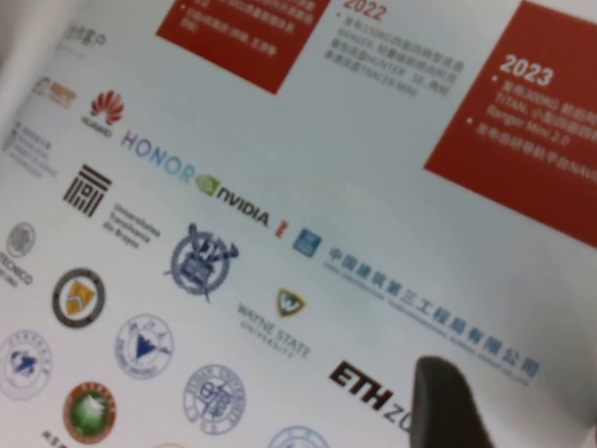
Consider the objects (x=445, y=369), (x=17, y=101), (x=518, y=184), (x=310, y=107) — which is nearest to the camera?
(x=445, y=369)

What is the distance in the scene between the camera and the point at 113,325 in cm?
17.5

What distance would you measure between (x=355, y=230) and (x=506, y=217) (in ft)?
0.120

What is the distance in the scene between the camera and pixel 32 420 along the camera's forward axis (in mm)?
178

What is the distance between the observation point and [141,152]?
186 mm

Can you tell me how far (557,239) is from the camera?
0.476ft

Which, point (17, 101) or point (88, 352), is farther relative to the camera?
point (17, 101)

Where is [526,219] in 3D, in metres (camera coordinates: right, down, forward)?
(0.054, -0.001, 0.148)

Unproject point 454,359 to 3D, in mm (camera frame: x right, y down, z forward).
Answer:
(37, 32, 146)

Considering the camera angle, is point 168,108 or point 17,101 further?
point 17,101

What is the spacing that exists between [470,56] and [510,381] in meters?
0.082

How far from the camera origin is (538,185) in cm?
14.9

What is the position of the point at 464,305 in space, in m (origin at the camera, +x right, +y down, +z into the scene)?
(0.040, 0.019, 0.148)

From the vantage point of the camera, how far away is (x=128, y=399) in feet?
0.554

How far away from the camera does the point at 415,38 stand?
0.550ft

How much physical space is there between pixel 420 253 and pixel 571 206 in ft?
0.117

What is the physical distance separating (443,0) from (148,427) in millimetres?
139

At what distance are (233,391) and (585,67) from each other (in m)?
0.119

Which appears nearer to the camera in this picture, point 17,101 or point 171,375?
point 171,375

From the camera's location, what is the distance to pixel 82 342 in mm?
177

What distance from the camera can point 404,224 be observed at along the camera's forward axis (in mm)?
157

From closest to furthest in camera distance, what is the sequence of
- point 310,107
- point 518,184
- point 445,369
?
point 445,369
point 518,184
point 310,107
